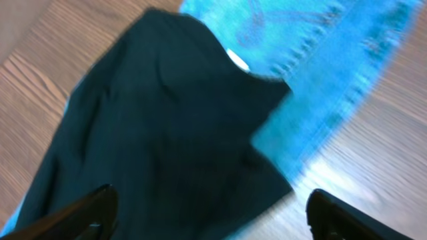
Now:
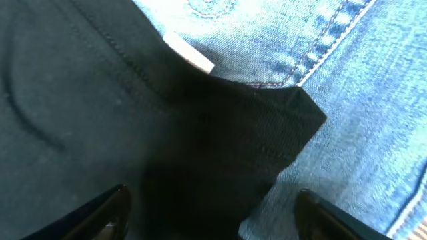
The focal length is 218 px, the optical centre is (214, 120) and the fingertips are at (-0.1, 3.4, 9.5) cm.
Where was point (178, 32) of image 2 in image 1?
[233, 51]
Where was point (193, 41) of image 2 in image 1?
[239, 55]
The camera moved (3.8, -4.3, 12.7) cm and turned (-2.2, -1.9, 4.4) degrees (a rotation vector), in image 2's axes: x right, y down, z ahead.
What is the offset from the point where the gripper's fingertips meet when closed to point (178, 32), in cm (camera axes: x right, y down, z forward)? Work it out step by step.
Match in image 1: (233, 51)
Lens distortion: small
Without the rotation = (233, 51) rotated by (2.2, 1.9, -4.4) degrees = (235, 40)
Shift in x = 235 - 178 = 57 px
Pixels from centre = 235 - 214 = 21 px
Depth = (focal length × move right - pixels from centre × move ahead) / shift = (218 × 3.8 - 21 × 12.7) / 57 = (828.4 - 266.7) / 57 = 561.7 / 57 = 9.9 cm
Right of the camera = (x - centre x) × depth / focal length = (178 - 214) × 9.9 / 218 = -1.6 cm
Down from the camera = (y - centre y) × depth / focal length = (32 - 120) × 9.9 / 218 = -4.0 cm
Offset = (right, down, depth) - fingertips = (-1.6, -4.0, 9.9) - (-0.1, 3.4, 9.5) = (-1.5, -7.4, 0.4) cm
Between the fingers? no
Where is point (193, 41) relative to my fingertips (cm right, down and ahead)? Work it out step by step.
Match in image 1: (239, 55)
Lens distortion: small
Without the rotation = (239, 55) rotated by (2.2, 1.9, -4.4) degrees = (241, 43)
Shift in x = 241 - 193 = 48 px
Pixels from centre = 241 - 214 = 27 px
Depth = (focal length × move right - pixels from centre × move ahead) / shift = (218 × 3.8 - 27 × 12.7) / 48 = (828.4 - 342.9) / 48 = 485.5 / 48 = 10.1 cm
Right of the camera = (x - centre x) × depth / focal length = (193 - 214) × 10.1 / 218 = -1.0 cm
Down from the camera = (y - centre y) × depth / focal length = (41 - 120) × 10.1 / 218 = -3.7 cm
Offset = (right, down, depth) - fingertips = (-1.0, -3.7, 10.1) - (-0.1, 3.4, 9.5) = (-0.9, -7.1, 0.6) cm
Between the fingers? no
